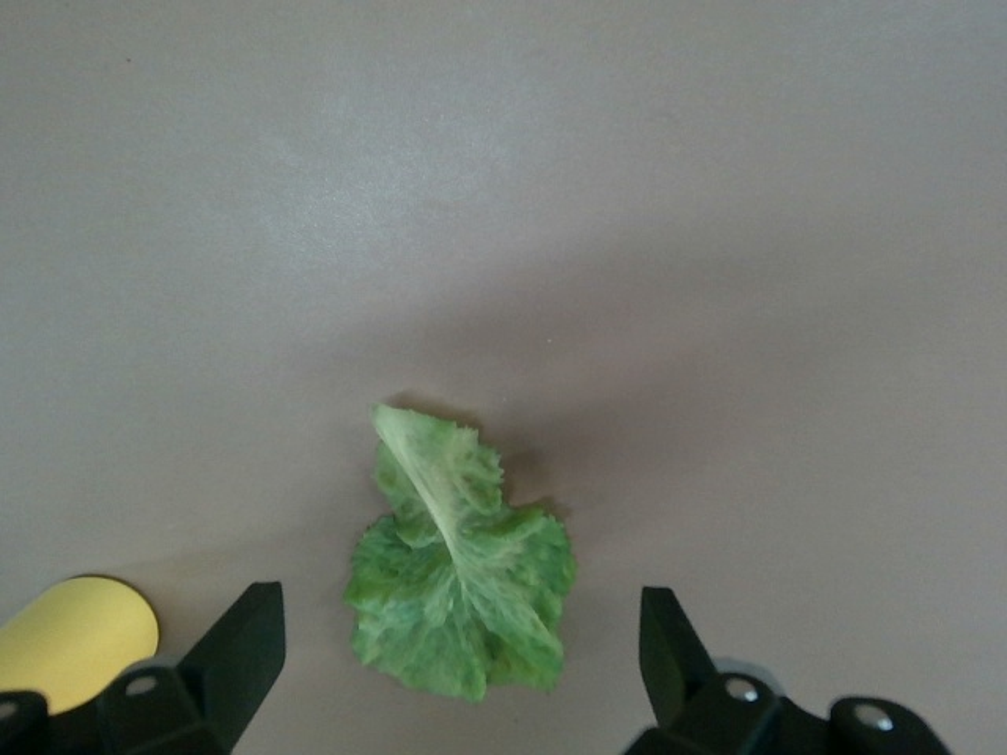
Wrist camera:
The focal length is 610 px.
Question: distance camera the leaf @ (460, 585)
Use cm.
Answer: Close to 30.4 cm.

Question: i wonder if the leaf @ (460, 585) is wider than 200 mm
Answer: No.

